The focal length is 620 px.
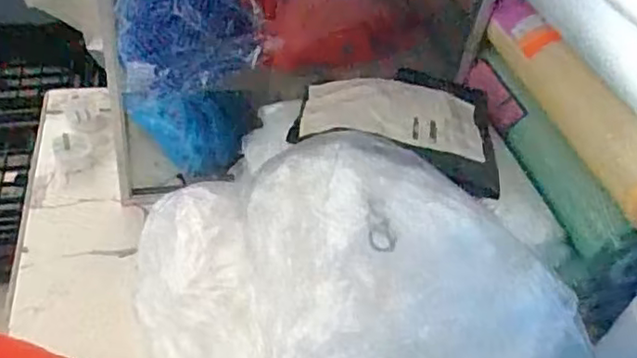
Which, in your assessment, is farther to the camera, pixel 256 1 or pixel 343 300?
pixel 256 1

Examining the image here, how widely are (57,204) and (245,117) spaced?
265 mm

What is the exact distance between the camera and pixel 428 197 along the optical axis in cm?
48.1

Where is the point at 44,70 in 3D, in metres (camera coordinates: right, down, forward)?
(-1.003, -0.393, 2.179)

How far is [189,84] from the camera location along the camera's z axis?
0.732 m

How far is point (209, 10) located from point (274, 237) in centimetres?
39.2

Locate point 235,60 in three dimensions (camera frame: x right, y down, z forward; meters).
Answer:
(-0.096, -0.137, 0.704)

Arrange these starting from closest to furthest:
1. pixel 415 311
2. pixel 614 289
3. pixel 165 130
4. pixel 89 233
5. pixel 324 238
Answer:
pixel 415 311
pixel 324 238
pixel 614 289
pixel 89 233
pixel 165 130

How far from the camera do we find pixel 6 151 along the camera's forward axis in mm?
1880

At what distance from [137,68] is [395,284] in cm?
42.1

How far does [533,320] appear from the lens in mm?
404

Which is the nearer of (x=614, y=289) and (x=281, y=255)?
(x=281, y=255)

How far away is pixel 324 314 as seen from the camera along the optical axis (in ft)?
1.495

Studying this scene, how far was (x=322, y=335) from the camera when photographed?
456 millimetres

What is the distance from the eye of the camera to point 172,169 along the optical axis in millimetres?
840

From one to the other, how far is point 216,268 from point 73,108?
43.6cm

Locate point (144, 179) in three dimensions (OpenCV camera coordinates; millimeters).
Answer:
(-251, 1, 876)

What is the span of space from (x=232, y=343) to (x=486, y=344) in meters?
0.216

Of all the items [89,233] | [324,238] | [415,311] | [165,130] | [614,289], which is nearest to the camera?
[415,311]

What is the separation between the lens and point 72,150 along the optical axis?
2.602ft

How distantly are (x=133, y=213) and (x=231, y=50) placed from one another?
24.2cm

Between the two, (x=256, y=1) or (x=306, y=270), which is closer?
(x=306, y=270)

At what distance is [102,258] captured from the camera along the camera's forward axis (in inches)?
28.37
